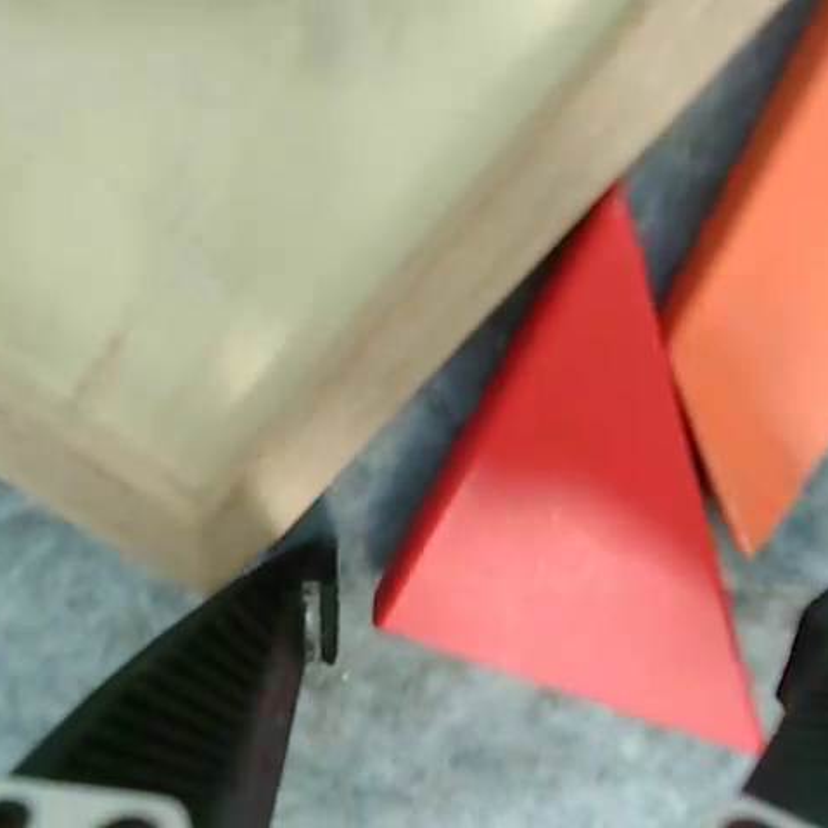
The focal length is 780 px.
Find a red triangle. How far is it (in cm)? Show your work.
Location: (559, 564)
Edges: (409, 539), (694, 468)
Span in the image = √((694 - 409)² + (539 - 468)²) = 294 px
Actual span ≈ 3.9 cm
Depth = focal length · actual span / span in the image = 780 · 3.9 / 294 = 10.3 cm
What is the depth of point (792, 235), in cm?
8.9
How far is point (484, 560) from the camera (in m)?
0.108
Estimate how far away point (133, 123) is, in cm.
9.0
